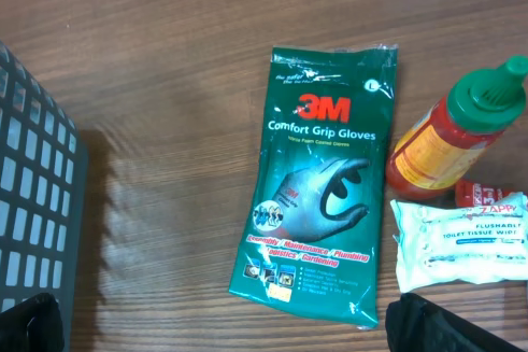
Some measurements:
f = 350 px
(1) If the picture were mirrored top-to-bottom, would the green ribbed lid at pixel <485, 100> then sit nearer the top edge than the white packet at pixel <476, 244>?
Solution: No
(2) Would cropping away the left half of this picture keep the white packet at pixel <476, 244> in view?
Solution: Yes
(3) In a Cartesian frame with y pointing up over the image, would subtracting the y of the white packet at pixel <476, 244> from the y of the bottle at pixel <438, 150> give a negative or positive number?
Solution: Positive
